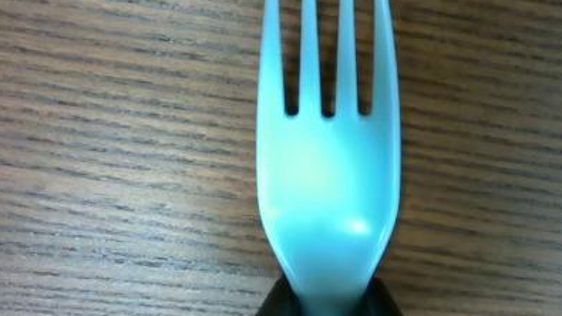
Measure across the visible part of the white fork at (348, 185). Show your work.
True size: about 2.5 cm
Edge pixels: (258, 185), (399, 185)
Apparent size = 399 - 258 = 141 px
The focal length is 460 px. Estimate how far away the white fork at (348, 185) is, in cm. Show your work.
Depth = focal length * true size / apparent size = 460 * 2.5 / 141 = 8.2 cm
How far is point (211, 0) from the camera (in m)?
0.075
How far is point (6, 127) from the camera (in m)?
0.083
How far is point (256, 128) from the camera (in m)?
0.081
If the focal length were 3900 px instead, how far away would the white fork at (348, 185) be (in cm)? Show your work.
Depth = focal length * true size / apparent size = 3900 * 2.5 / 141 = 69.1 cm
